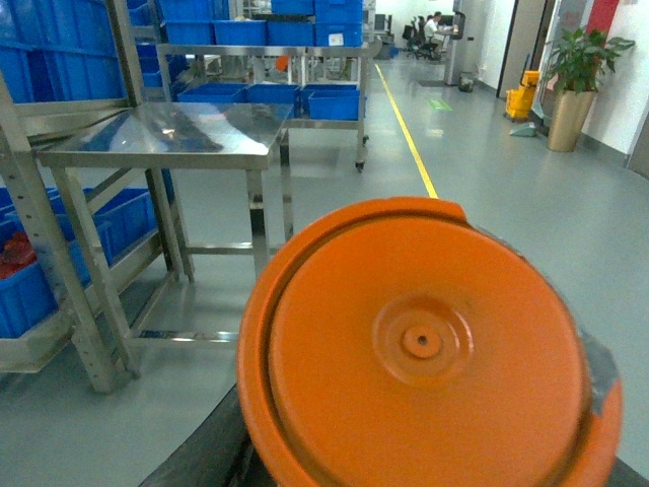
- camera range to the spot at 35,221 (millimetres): 967
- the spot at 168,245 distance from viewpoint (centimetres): 171.4
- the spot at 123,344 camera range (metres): 1.266
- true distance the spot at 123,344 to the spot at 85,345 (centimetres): 11.4
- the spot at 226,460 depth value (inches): 2.6
